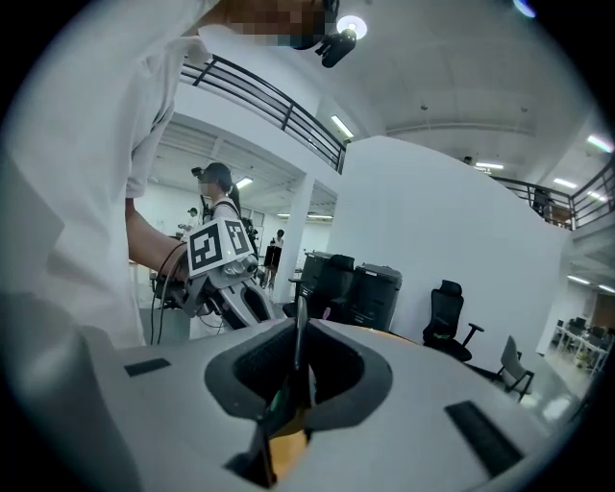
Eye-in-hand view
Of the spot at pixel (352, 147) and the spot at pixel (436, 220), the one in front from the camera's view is the spot at pixel (436, 220).
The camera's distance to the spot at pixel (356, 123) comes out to 3.13m.
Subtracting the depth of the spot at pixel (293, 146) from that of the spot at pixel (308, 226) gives 3.41m.
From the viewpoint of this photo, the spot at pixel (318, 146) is 2.57m away.
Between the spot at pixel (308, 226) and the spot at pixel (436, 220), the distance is 4.21m.
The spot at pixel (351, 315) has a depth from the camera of 1.60m.
